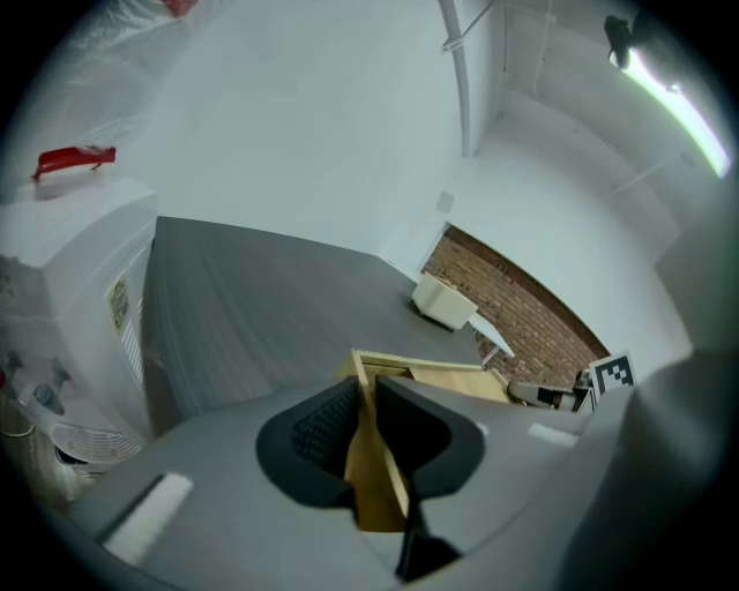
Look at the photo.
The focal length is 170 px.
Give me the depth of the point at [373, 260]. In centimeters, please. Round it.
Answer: ~101cm
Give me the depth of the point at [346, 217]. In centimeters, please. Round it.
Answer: ~77cm
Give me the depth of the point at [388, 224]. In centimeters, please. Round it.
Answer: ~111cm
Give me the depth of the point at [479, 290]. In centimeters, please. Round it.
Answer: ~173cm
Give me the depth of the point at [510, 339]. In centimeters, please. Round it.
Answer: ~160cm
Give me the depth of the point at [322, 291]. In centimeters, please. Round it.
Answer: ~37cm
